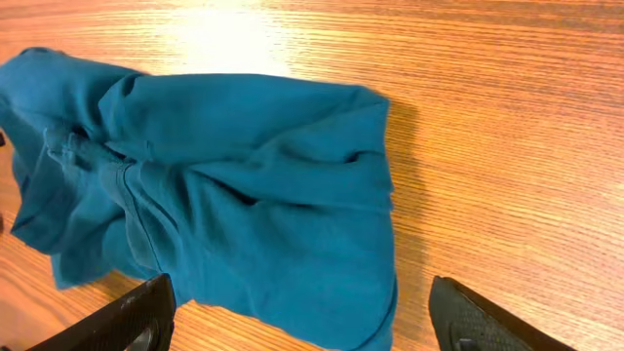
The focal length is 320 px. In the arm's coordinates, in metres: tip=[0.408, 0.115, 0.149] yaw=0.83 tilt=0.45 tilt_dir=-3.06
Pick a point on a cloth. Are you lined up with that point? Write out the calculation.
Cloth: at (205, 178)
Where the gripper would land: (375, 200)
Gap right in the image ≈ -0.143 m
Gap up in the image ≈ 0.008 m
Image right, in the arm's axes = (cos(yaw), sin(yaw)) = (cos(0.83), sin(0.83)) = (0.675, 0.738)
Image up, in the arm's axes = (-sin(yaw), cos(yaw)) = (-0.738, 0.675)
Move = gap right × image right + gap up × image up = -0.143 × (0.675, 0.738) + 0.008 × (-0.738, 0.675) = (-0.102, -0.100) m
New position = tip + move = (0.408, 0.115) + (-0.102, -0.100) = (0.306, 0.015) m
Length of the move = √((-0.102)² + (-0.100)²) = 0.143 m
Lined up (within 0.02 m)? 0.143 ≥ 0.02, so no
